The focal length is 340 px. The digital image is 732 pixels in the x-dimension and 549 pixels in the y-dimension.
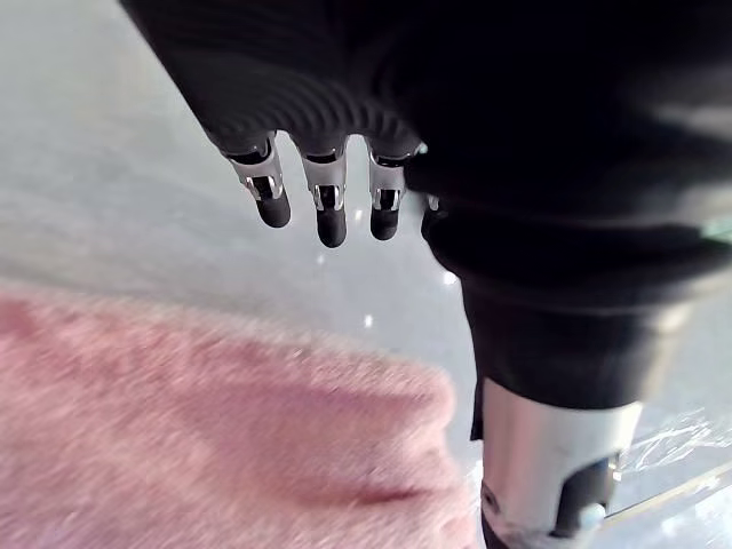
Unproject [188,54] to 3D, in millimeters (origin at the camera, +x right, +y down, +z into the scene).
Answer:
(-33, -42, 62)

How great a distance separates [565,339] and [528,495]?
0.160 feet

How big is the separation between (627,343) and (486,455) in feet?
0.165

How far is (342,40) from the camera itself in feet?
0.180

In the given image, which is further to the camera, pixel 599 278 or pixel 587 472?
pixel 587 472

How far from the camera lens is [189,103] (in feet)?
0.246

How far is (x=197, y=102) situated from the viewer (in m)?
0.073

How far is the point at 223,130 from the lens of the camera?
81 mm

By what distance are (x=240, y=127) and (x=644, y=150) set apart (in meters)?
0.076

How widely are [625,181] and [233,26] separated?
6.5 centimetres

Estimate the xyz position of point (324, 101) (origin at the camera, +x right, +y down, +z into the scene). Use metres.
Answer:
(-0.010, -0.036, 0.068)

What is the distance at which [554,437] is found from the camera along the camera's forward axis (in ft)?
0.246

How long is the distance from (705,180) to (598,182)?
0.017m

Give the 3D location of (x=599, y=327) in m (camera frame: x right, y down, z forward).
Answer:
(0.038, 0.007, 0.059)

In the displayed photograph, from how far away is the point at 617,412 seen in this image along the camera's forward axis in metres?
0.069

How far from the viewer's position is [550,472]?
0.261 ft

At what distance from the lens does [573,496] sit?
81mm

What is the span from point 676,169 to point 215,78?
0.077 meters

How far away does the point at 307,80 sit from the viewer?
6.3cm

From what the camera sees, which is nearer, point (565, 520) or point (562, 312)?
point (562, 312)

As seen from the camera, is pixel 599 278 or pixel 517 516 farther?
pixel 517 516
